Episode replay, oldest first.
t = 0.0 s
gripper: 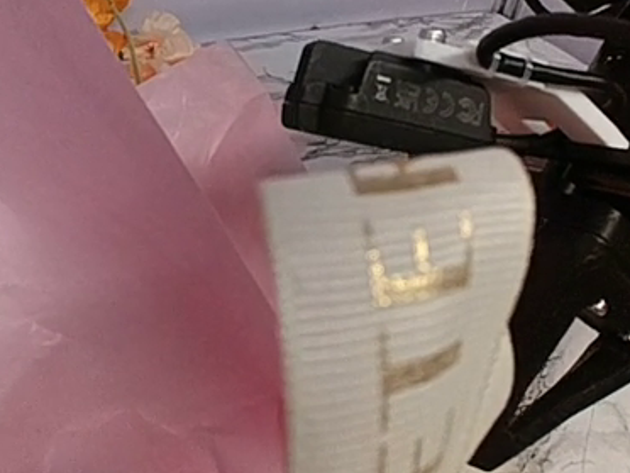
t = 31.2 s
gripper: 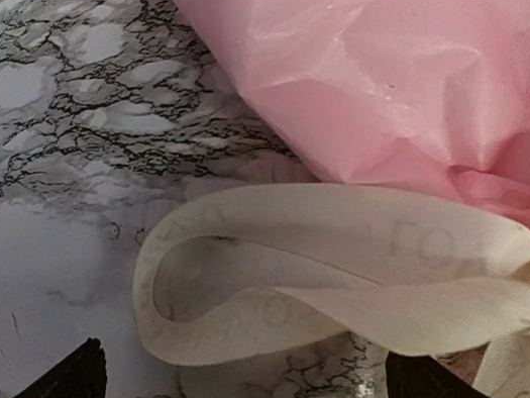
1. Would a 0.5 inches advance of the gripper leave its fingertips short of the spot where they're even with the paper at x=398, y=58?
yes
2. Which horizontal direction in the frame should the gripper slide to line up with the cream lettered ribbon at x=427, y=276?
right
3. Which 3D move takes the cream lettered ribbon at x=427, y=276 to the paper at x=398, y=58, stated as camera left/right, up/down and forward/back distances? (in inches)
left 0.2 inches, then up 2.3 inches, then forward 0.3 inches
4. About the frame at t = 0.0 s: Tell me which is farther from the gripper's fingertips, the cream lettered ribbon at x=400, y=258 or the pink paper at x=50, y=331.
the pink paper
